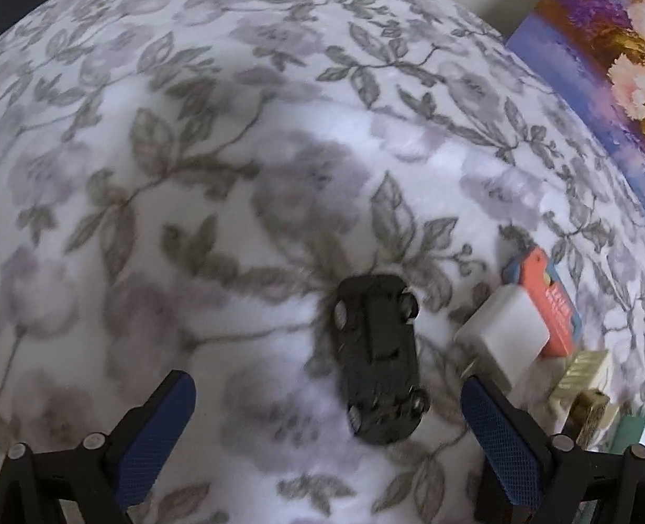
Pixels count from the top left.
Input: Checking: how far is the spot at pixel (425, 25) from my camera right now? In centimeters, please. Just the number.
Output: 25.0
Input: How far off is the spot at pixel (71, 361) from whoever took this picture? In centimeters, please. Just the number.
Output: 11.5
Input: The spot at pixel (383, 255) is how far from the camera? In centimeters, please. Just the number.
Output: 16.3
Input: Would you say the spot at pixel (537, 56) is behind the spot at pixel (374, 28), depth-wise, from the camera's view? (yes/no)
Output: yes
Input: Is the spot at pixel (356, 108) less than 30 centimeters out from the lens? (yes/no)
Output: yes
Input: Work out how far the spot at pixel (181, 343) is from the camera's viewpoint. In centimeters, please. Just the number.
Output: 13.1
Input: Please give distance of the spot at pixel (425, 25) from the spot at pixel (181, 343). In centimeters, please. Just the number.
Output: 34.5
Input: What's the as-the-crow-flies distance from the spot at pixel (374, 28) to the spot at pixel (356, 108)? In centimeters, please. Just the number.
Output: 13.1
